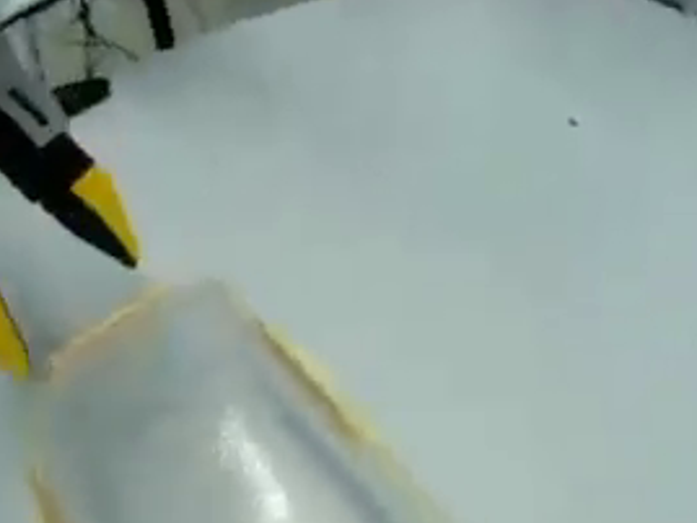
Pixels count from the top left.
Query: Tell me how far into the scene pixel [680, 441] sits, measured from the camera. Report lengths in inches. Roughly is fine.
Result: 9 in.
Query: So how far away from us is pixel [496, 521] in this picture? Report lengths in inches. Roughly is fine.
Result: 8 in.
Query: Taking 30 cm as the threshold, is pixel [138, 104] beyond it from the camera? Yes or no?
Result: Yes.
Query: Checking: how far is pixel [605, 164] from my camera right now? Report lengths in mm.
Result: 408 mm.
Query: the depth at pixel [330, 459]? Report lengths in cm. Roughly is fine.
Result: 24 cm.
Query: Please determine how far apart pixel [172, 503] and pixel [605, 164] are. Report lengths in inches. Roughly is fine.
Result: 15 in.
